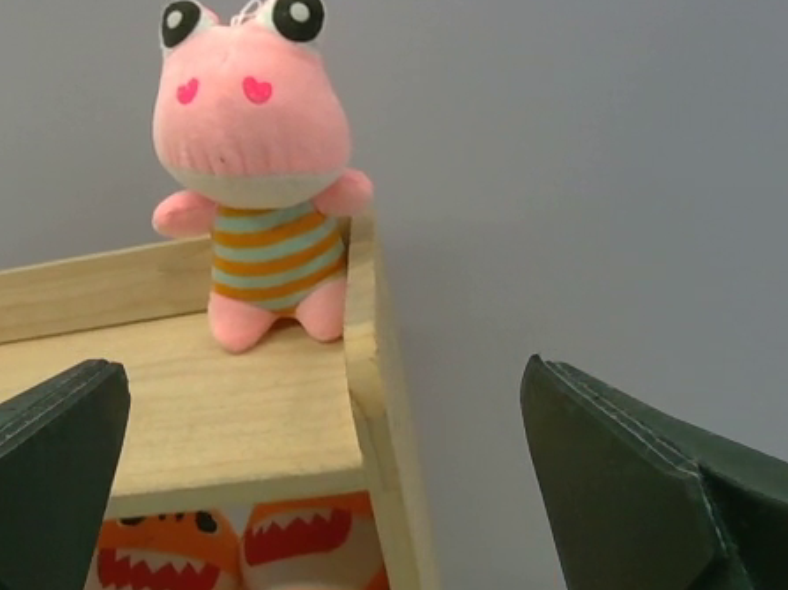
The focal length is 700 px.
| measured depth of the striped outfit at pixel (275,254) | 15.6 inches |
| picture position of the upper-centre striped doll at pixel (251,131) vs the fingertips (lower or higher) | higher |
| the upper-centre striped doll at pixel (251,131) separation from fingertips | 8.8 inches |
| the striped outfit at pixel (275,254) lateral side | left |
